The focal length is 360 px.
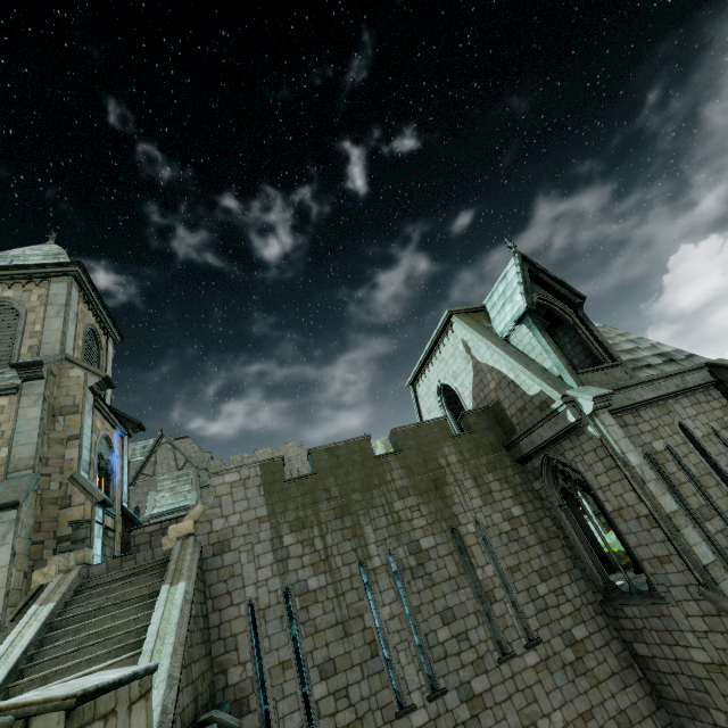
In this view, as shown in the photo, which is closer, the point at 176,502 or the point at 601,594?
the point at 601,594

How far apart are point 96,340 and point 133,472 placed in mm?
30080

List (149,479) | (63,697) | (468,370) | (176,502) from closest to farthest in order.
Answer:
(63,697) → (468,370) → (176,502) → (149,479)

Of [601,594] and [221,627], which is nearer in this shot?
[221,627]

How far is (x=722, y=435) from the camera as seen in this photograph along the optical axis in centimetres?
1202

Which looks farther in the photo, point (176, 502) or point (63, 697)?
point (176, 502)

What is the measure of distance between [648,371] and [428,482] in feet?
28.9

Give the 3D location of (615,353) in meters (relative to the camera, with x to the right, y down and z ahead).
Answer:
(8.96, -0.38, 12.95)

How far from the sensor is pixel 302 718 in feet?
28.9

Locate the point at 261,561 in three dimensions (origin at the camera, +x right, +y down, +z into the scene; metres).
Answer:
(-2.96, 5.68, 10.48)

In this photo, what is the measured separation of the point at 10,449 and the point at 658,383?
21319 mm

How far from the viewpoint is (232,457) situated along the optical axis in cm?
4694

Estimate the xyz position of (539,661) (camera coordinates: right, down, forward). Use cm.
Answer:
(500, 846, 1035)

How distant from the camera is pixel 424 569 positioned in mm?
11188

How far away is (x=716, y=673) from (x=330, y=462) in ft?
36.4

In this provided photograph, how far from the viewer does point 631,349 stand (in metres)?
14.3

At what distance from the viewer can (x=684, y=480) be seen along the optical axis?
10.7 metres

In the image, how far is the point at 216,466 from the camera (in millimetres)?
45906

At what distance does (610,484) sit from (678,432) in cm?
344

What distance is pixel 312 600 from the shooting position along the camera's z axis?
10.2m

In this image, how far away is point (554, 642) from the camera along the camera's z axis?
1072cm

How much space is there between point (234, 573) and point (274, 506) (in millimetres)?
2019

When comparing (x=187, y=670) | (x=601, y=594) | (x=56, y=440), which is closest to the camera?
(x=187, y=670)
